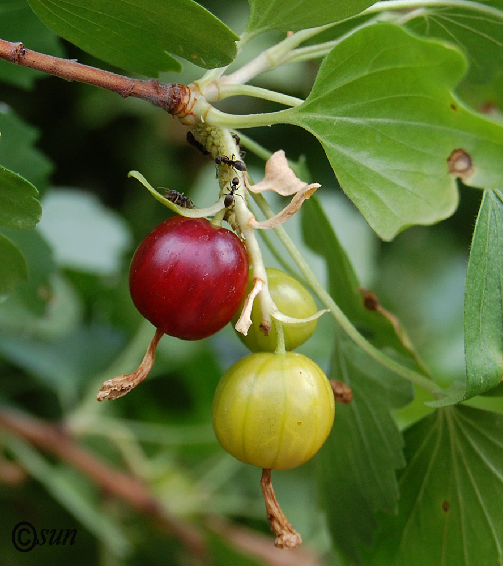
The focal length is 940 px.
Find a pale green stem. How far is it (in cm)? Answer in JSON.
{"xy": [338, 311], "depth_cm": 8.8}
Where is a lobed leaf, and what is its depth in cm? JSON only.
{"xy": [362, 448], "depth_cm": 9.8}
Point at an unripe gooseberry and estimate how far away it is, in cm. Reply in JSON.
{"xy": [273, 410], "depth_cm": 7.9}
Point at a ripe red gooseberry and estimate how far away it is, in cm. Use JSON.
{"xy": [189, 277], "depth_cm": 7.8}
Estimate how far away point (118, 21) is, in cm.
8.1
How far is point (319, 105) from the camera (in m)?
0.081
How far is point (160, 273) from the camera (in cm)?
7.9
